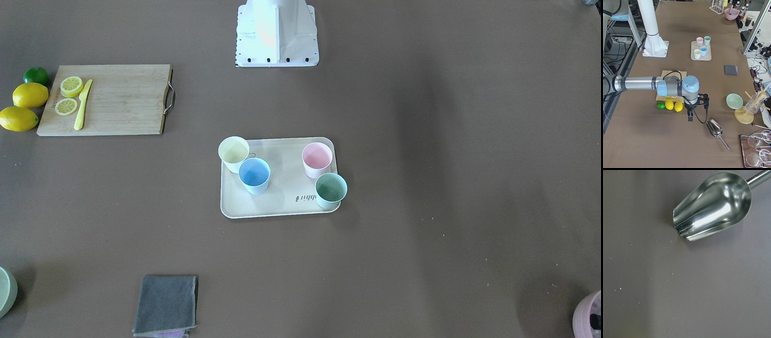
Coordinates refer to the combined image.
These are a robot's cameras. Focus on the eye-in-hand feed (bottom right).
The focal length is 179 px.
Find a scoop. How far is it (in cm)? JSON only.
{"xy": [713, 207], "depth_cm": 32.5}
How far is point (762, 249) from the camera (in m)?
0.363
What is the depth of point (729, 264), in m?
0.358
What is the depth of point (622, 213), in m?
0.345
